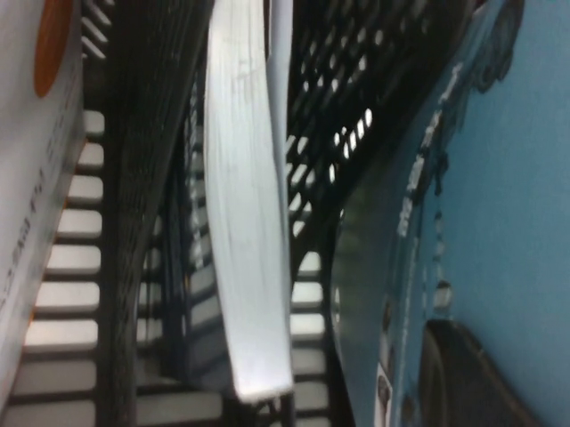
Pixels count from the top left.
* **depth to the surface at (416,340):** 4.6 in
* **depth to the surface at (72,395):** 13.7 in
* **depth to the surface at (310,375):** 16.5 in
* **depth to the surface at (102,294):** 14.7 in
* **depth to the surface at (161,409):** 14.4 in
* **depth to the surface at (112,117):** 16.2 in
